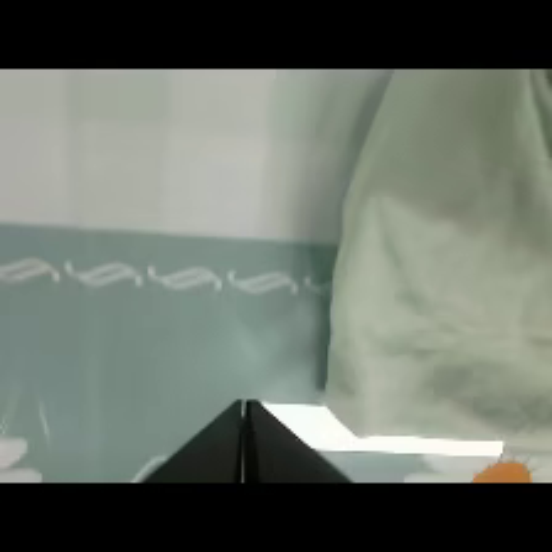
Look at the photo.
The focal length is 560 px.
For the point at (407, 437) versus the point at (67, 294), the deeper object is the point at (407, 437).
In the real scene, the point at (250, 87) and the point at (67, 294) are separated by 121 millimetres, point to point.
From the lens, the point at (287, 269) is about 267 millimetres away.
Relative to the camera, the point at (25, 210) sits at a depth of 240 millimetres.
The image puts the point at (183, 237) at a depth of 254 millimetres.
